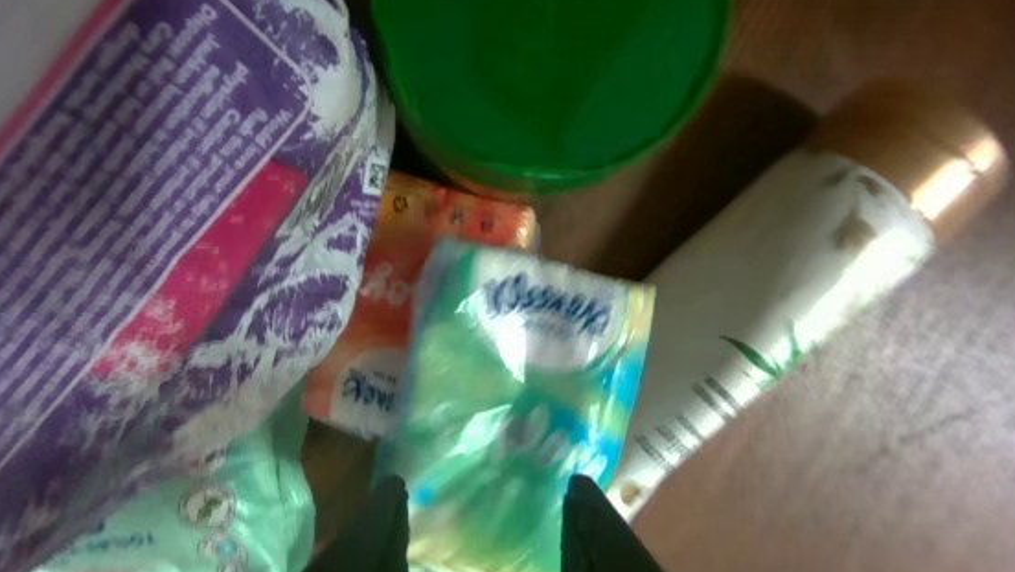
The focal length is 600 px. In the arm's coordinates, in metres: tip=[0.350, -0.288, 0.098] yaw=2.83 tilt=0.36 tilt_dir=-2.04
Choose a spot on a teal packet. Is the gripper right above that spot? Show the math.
Teal packet: pixel (530, 326)
Where the gripper would land: (469, 438)
Gap right in the picture ≈ 0.013 m
Gap up in the picture ≈ 0.024 m
Picture right, in the arm's axes = (cos(yaw), sin(yaw)) = (cos(2.83), sin(2.83)) = (-0.952, 0.307)
Picture up, in the arm's axes = (-sin(yaw), cos(yaw)) = (-0.307, -0.952)
Move = gap right · picture right + gap up · picture up = 0.013 · (-0.952, 0.307) + 0.024 · (-0.307, -0.952) = (-0.020, -0.019) m
New position = tip + move = (0.350, -0.288) + (-0.020, -0.019) = (0.330, -0.307) m
Length of the move = √((-0.020)² + (-0.019)²) = 0.028 m
Lined up (within 0.02 m)? 0.028 ≥ 0.02, so no
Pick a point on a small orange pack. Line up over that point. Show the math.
Small orange pack: pixel (429, 210)
Where the gripper would land: (469, 438)
Gap right in the picture ≈ -0.009 m
Gap up in the picture ≈ 0.051 m
Picture right, in the arm's axes = (cos(yaw), sin(yaw)) = (cos(2.83), sin(2.83)) = (-0.952, 0.307)
Picture up, in the arm's axes = (-sin(yaw), cos(yaw)) = (-0.307, -0.952)
Move = gap right · picture right + gap up · picture up = -0.009 · (-0.952, 0.307) + 0.051 · (-0.307, -0.952) = (-0.007, -0.051) m
New position = tip + move = (0.350, -0.288) + (-0.007, -0.051) = (0.343, -0.339) m
Length of the move = √((-0.007)² + (-0.051)²) = 0.051 m
Lined up before moving (within 0.02 m)? 0.051 ≥ 0.02, so no
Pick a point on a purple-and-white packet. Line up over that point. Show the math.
Purple-and-white packet: pixel (146, 113)
Where the gripper would land: (469, 438)
Gap right in the picture ≈ -0.037 m
Gap up in the picture ≈ 0.056 m
Picture right, in the arm's axes = (cos(yaw), sin(yaw)) = (cos(2.83), sin(2.83)) = (-0.952, 0.307)
Picture up, in the arm's axes = (-sin(yaw), cos(yaw)) = (-0.307, -0.952)
Move = gap right · picture right + gap up · picture up = -0.037 · (-0.952, 0.307) + 0.056 · (-0.307, -0.952) = (0.018, -0.065) m
New position = tip + move = (0.350, -0.288) + (0.018, -0.065) = (0.368, -0.353) m
Length of the move = √(0.018² + (-0.065)²) = 0.067 m
Lined up before moving (within 0.02 m)? 0.067 ≥ 0.02, so no
